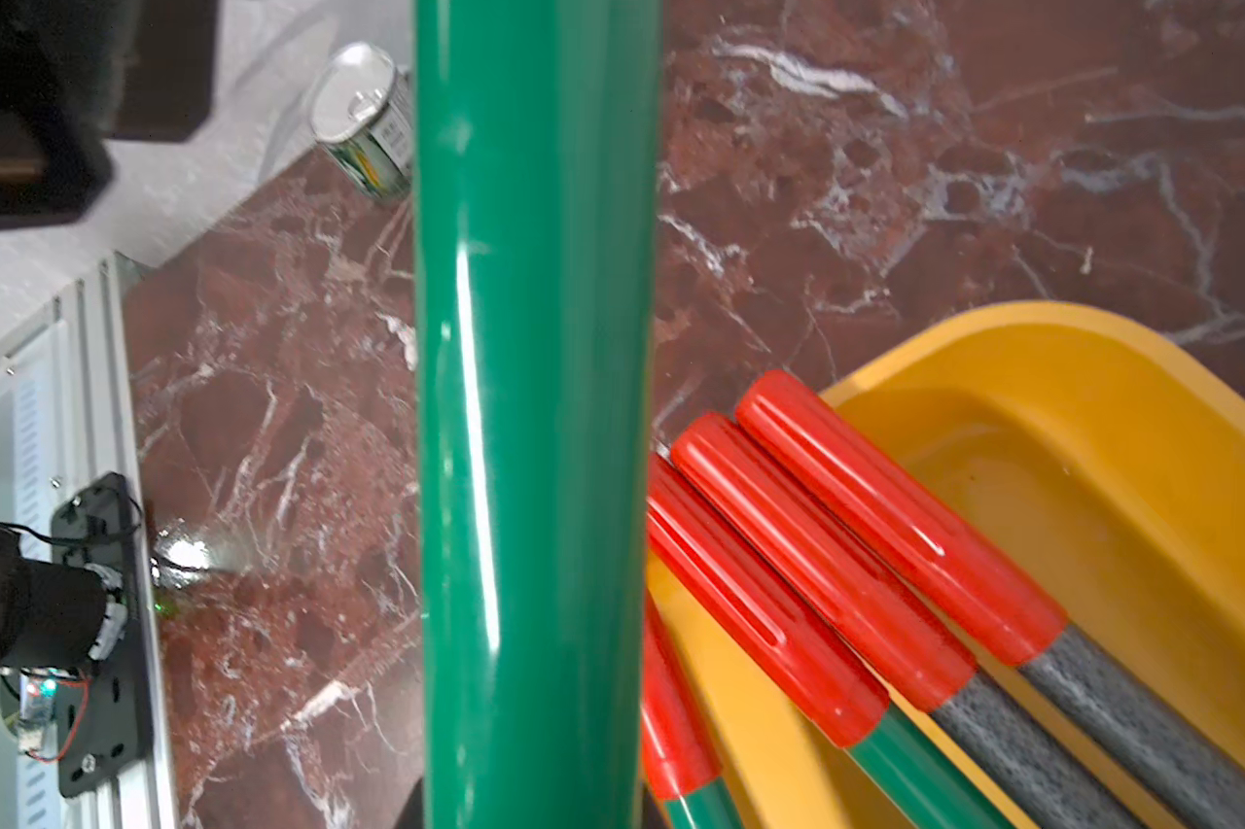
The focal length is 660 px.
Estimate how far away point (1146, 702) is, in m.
0.186
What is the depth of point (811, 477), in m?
0.222
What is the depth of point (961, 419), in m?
0.274
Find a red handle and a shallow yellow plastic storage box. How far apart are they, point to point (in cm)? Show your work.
Red handle: pixel (951, 564), depth ≈ 20.3 cm
Shallow yellow plastic storage box: pixel (1243, 580), depth ≈ 22.3 cm
Difference in the image plane ≈ 11.3 cm
Depth difference = 22.3 − 20.3 = 2.0 cm
Total distance = √(difference in the image plane² + depth difference²) = √(11.3² + 2.0²) = 11.5 cm
